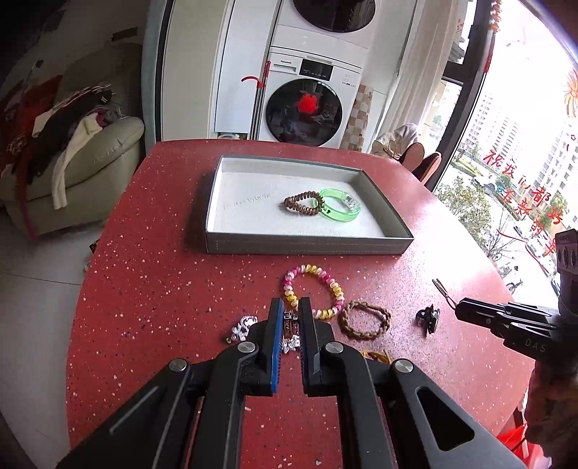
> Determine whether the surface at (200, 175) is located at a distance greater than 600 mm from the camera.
No
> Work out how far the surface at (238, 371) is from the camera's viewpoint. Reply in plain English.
I'd say 67 mm.
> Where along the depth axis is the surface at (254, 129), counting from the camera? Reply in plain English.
1144 mm or so.
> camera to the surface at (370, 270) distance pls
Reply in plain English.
Around 288 mm.
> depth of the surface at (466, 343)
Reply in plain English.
Looks like 222 mm.
